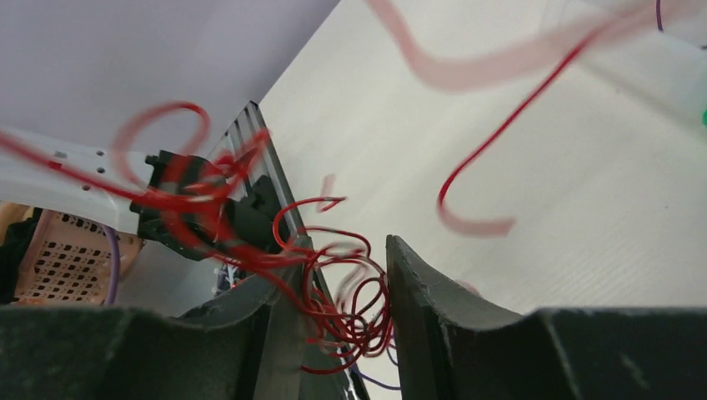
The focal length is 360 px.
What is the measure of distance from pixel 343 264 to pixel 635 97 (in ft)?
0.83

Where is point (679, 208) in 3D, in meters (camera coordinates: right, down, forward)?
(0.174, 0.004, 0.189)

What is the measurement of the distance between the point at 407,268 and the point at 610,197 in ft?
0.58

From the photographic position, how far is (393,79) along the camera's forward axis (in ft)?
1.28

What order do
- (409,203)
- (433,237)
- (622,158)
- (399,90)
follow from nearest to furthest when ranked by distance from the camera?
1. (622,158)
2. (433,237)
3. (409,203)
4. (399,90)

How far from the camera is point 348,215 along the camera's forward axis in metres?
0.36

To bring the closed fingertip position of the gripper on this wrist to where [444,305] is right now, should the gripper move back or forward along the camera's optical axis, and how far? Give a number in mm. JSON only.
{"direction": "back", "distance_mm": 72}

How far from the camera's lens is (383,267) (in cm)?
30.6

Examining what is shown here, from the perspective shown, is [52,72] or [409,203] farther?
[52,72]

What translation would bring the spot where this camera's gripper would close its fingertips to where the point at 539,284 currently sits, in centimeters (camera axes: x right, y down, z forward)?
(11.8, 3.5, 7.1)

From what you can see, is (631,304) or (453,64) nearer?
(631,304)

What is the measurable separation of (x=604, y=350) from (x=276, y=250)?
388mm

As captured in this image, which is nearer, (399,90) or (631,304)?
(631,304)

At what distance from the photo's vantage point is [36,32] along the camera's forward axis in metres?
0.48

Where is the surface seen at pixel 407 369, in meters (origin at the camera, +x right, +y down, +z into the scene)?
(0.015, 0.045, 0.095)

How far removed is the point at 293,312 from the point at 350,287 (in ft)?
0.76

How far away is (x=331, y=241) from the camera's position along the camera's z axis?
1.187ft

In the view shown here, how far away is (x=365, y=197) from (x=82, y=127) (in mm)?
511

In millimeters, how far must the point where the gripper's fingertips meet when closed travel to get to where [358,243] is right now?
188

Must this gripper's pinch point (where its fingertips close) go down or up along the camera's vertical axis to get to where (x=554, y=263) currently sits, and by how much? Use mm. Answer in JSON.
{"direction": "down", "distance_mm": 22}

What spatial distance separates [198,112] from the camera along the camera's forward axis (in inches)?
24.61

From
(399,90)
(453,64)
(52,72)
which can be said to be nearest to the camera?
(453,64)

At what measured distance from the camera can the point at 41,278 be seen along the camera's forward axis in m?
0.65

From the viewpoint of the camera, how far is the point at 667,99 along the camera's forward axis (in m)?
0.20

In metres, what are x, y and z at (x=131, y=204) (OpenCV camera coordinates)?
(-0.188, 0.003, 0.305)

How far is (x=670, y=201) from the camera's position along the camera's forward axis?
193 millimetres

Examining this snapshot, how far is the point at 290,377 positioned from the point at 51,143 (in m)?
0.32
